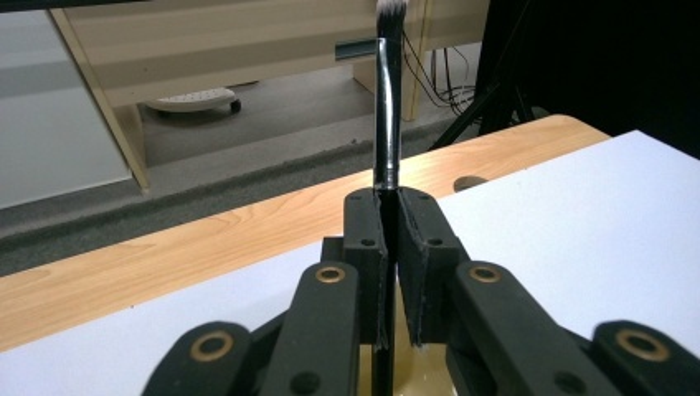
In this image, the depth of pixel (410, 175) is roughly 0.418 meters.
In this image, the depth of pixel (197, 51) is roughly 1.143 meters.
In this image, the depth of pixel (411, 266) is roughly 0.081 meters.
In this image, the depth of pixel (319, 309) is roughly 0.060 meters.
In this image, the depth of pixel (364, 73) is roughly 1.902 meters.
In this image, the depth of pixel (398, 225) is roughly 0.093 meters.
